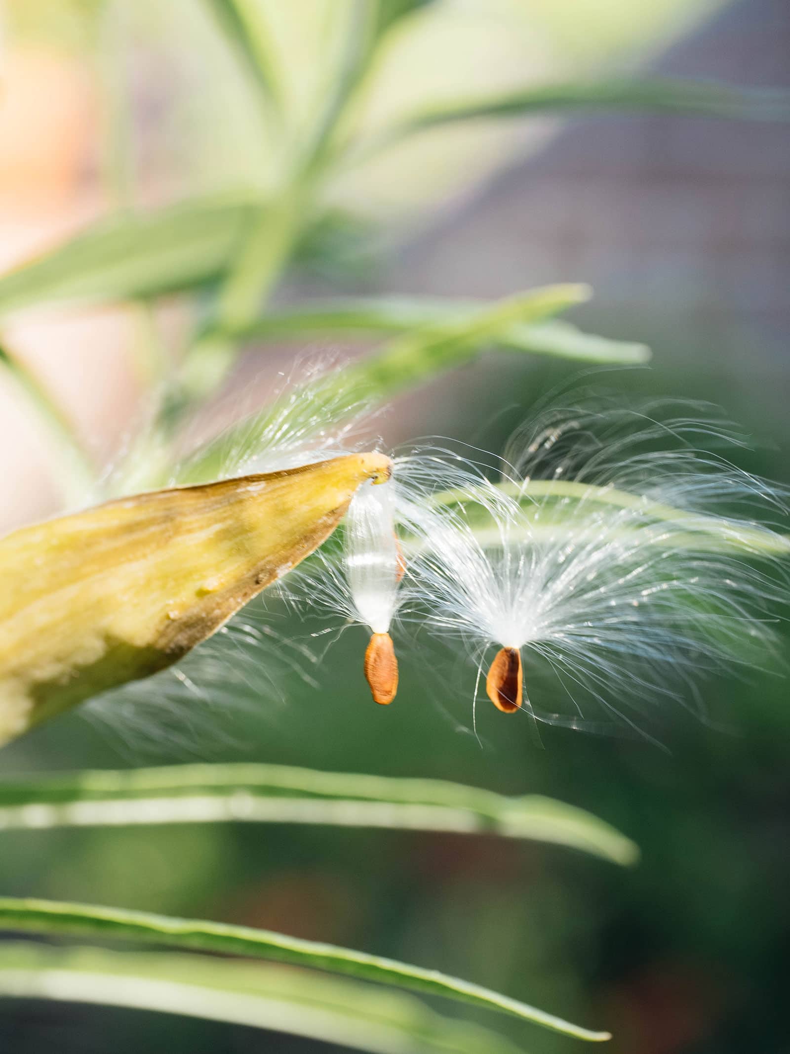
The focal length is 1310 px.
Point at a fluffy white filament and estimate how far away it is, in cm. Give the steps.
Location: (373, 556)
Edges: (371, 483), (375, 632)
Apparent size = sqrt((375 - 371)^2 + (632 - 483)^2) = 149 px
Physical size: about 1.2 cm
Depth = focal length * physical size / apparent size = 1310 * 1.2 / 149 = 10.6 cm
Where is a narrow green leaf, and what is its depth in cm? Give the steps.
Location: (435, 316)
Edges: (236, 332), (647, 348)
Apparent size = sqrt((647 - 236)^2 + (348 - 332)^2) = 411 px
Physical size: about 4.8 cm
Depth = focal length * physical size / apparent size = 1310 * 4.8 / 411 = 15.3 cm
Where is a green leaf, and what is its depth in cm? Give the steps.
Location: (384, 373)
Edges: (151, 481), (587, 288)
Apparent size = sqrt((587 - 151)^2 + (481 - 288)^2) = 477 px
Physical size: about 4.6 cm
Depth = focal length * physical size / apparent size = 1310 * 4.6 / 477 = 12.6 cm
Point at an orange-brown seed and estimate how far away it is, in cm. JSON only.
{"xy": [381, 668], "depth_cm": 10.0}
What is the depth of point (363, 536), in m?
0.11
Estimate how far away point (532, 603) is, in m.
0.12
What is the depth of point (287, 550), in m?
0.10
